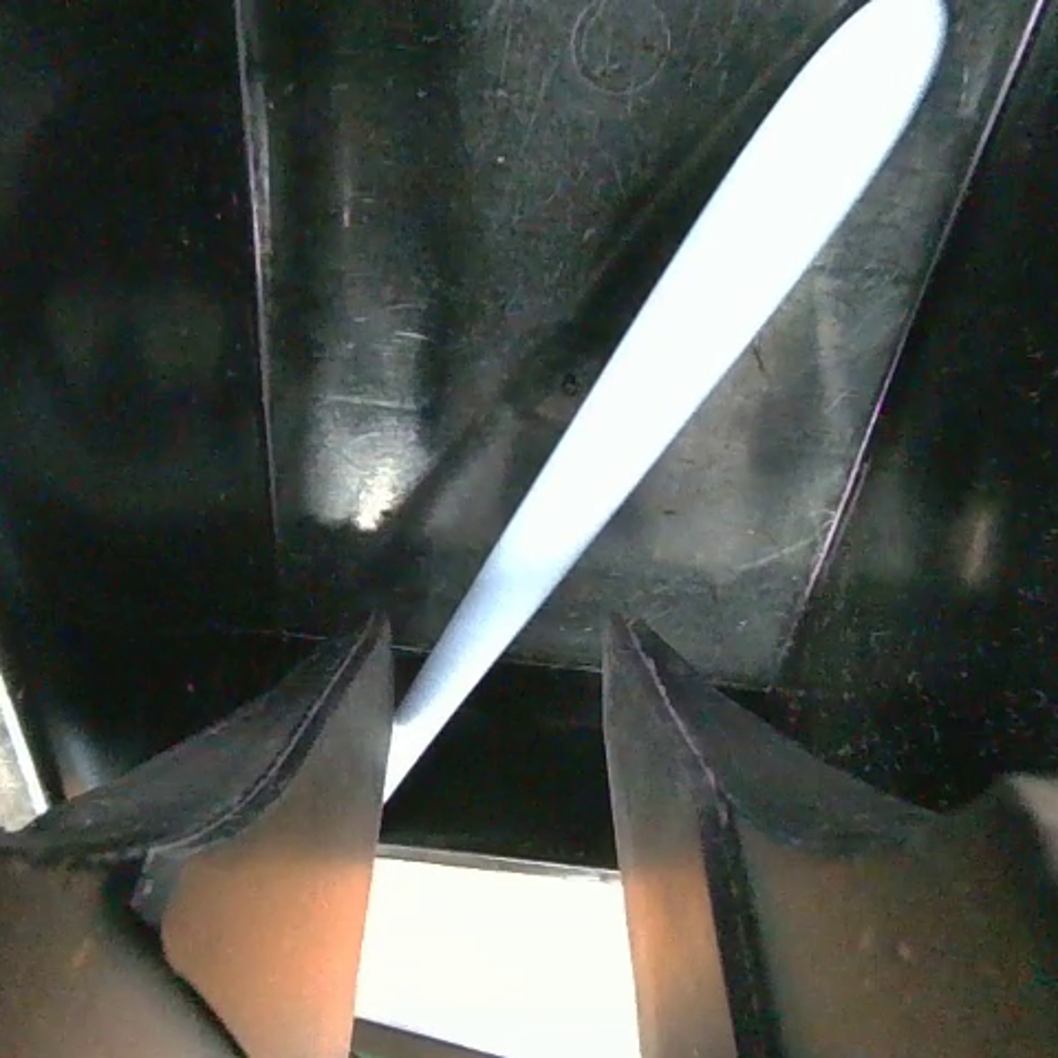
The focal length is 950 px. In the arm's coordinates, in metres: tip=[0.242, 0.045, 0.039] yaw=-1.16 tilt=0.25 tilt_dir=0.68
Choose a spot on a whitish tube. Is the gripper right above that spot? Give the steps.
Whitish tube: at (807, 164)
Going straight down, the gripper lands at: (474, 543)
Gap right in the image ≈ 0.042 m
Gap up in the image ≈ 0.072 m
Image right, in the arm's axes = (cos(yaw), sin(yaw)) = (cos(-1.16), sin(-1.16)) = (0.399, -0.917)
Image up, in the arm's axes = (-sin(yaw), cos(yaw)) = (0.917, 0.399)
Move = gap right × image right + gap up × image up = 0.042 × (0.399, -0.917) + 0.072 × (0.917, 0.399) = (0.083, -0.010) m
Target = tip + move = (0.242, 0.045) + (0.083, -0.010) = (0.325, 0.035) m
Distance to move = √(0.083² + (-0.010)²) = 0.084 m
Lined up (within 0.02 m)? 0.084 ≥ 0.02, so no
